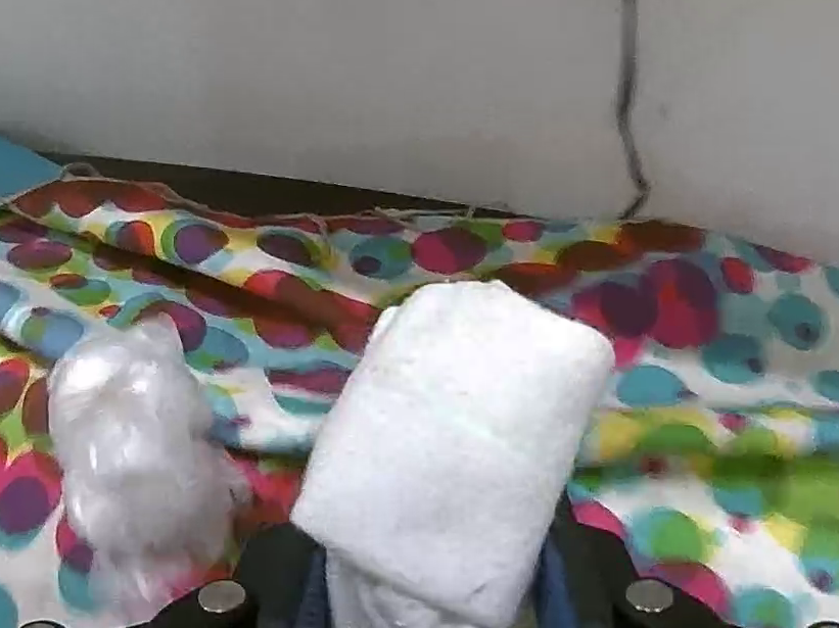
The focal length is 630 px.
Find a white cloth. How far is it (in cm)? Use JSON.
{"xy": [450, 441], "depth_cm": 9.8}
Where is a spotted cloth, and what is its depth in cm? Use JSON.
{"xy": [807, 445], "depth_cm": 14.6}
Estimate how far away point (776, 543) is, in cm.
14.5
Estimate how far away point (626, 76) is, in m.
0.20
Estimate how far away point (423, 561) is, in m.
0.09
